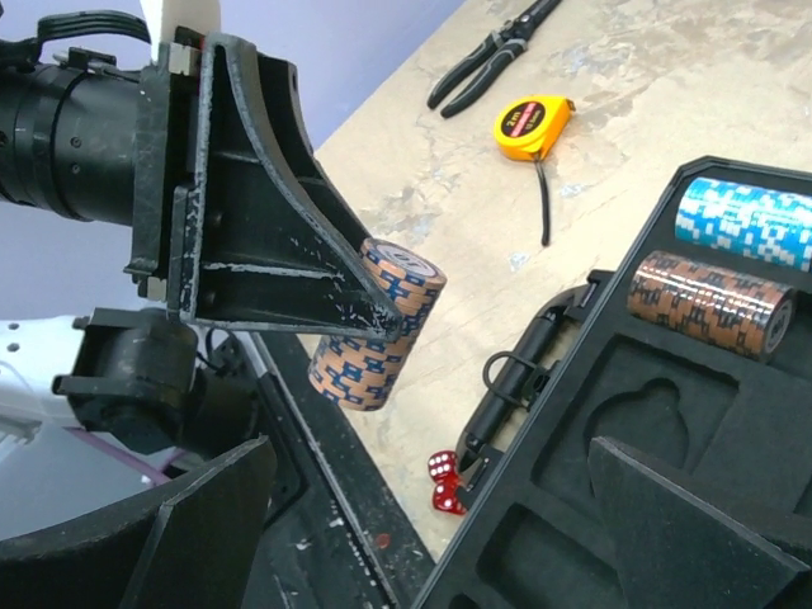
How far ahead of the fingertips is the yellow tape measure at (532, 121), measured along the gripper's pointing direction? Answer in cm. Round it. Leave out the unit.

36

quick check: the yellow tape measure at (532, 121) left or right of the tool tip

right

